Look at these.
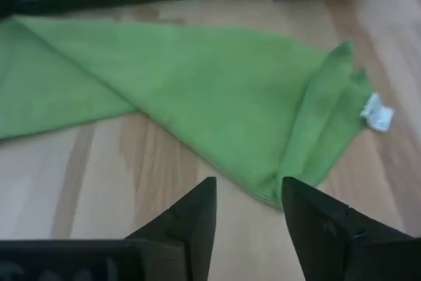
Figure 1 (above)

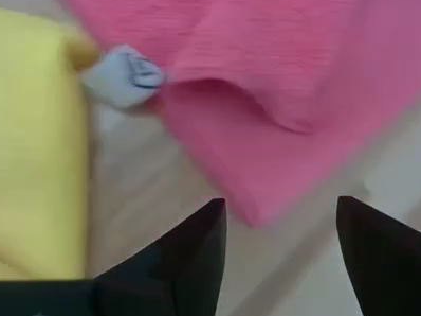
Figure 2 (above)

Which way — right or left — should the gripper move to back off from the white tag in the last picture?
right
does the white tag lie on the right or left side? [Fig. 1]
right
